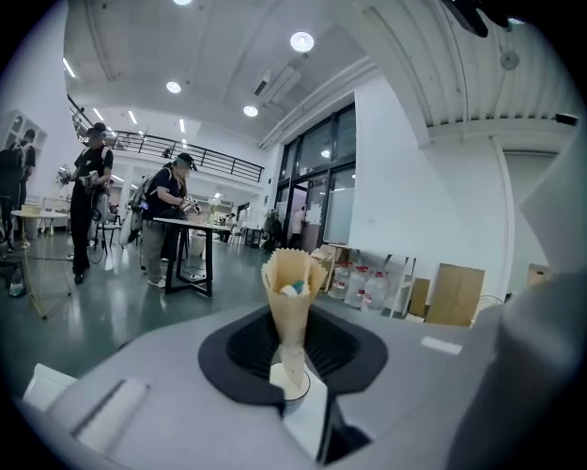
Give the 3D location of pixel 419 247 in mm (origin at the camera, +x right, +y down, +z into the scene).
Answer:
(1672, 174, 1529)

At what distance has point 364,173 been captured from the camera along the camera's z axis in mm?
2271

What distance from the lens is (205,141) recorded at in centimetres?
435.9

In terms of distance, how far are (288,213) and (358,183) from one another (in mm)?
2557

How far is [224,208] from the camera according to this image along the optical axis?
628.2 cm

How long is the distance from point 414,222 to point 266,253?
12.768ft

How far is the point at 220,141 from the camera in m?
4.69

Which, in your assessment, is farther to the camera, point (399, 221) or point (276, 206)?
point (276, 206)

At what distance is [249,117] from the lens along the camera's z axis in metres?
4.25

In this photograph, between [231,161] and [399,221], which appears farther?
[231,161]

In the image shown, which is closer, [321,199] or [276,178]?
[321,199]

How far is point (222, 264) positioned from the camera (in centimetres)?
244.5

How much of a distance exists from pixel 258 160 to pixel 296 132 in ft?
7.17

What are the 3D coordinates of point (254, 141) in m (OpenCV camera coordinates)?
(-1.716, -4.116, 5.404)

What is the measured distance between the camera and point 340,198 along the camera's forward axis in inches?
121.24

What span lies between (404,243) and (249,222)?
5252mm

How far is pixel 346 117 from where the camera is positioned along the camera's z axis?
3.11 metres
